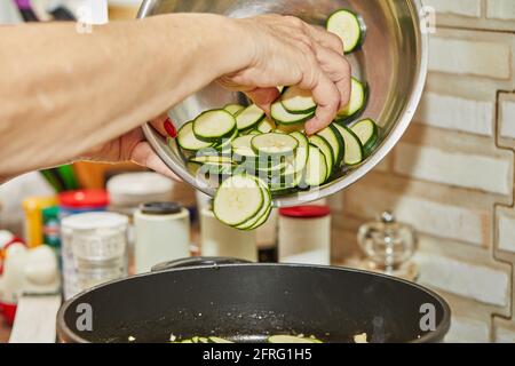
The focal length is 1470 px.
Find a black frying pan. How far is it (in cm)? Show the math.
Pixel: (256, 307)
Edges: (61, 310), (445, 303)
Span in pixels = √((445 - 61)² + (310 - 303)²) = 384 px
Real span ≈ 30.2 cm
Depth = focal length × real span / span in pixels = 1470 × 30.2 / 384 = 115.6 cm
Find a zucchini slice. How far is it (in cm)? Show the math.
Pixel: (238, 199)
Edges: (220, 220), (258, 180)
Span in pixels = √((258 - 220)² + (220 - 180)²) = 55 px
Real span ≈ 4.1 cm
Depth = focal length × real span / span in pixels = 1470 × 4.1 / 55 = 109.6 cm
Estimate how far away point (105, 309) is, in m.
1.122
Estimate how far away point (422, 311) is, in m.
1.087
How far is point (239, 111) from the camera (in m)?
1.189
